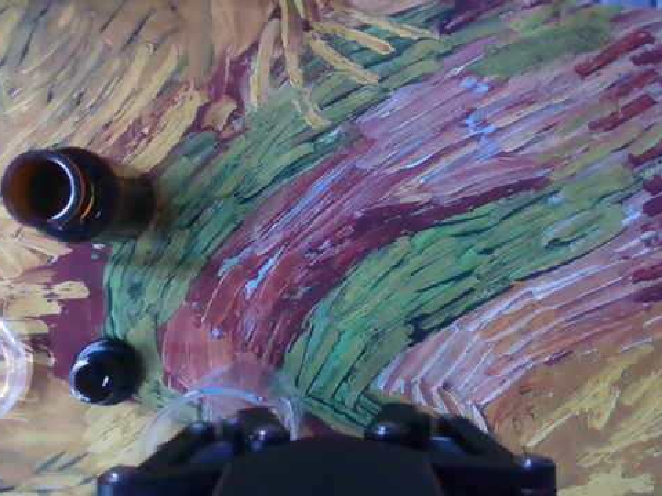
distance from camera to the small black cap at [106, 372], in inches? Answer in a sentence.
The depth of the small black cap at [106, 372] is 16.1 in.
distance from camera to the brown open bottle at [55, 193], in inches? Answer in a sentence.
The depth of the brown open bottle at [55, 193] is 13.4 in.
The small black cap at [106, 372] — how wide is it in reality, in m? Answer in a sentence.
Measured across, the small black cap at [106, 372] comes to 0.043 m.
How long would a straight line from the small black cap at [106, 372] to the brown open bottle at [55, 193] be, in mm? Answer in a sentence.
The segment joining the small black cap at [106, 372] and the brown open bottle at [55, 193] has a length of 132 mm.
